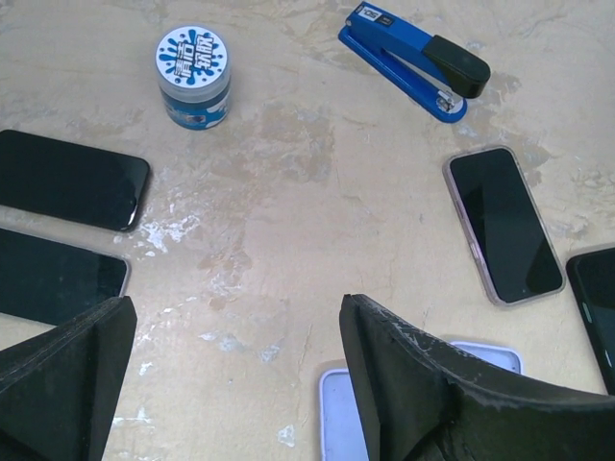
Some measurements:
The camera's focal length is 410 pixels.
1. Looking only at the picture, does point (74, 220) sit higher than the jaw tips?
Yes.
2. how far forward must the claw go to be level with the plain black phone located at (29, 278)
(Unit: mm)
About 128 millimetres.
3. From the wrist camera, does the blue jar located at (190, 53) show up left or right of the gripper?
Left.
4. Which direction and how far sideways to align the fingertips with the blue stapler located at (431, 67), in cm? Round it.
17 centimetres to the right.
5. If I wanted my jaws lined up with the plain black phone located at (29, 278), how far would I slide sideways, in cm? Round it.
19 centimetres to the left.
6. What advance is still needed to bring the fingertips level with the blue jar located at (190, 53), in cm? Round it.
About 26 centimetres.
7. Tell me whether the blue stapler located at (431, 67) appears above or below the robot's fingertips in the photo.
Above.
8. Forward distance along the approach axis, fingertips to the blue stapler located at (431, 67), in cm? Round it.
About 29 centimetres.
